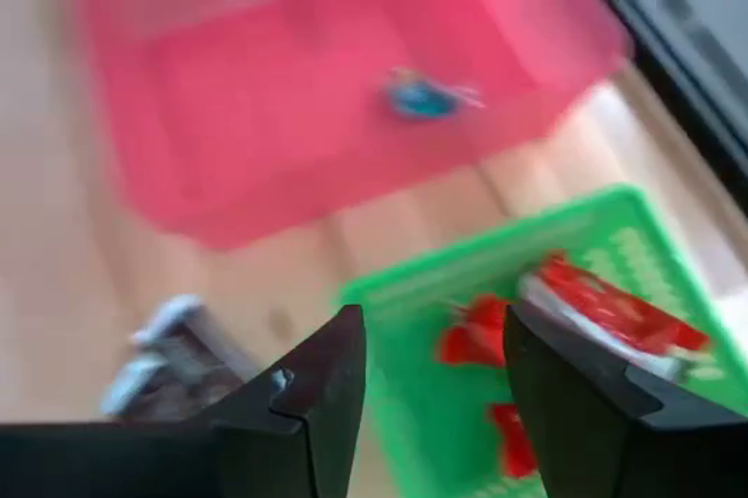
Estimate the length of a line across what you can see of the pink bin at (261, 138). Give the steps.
Real size ≈ 23.1 cm
Opposite edges: (106, 124), (552, 124)
Apparent size = 552 - 106 = 446 px
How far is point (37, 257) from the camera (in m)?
0.245
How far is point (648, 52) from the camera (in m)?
0.300
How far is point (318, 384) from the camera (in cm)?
6.7
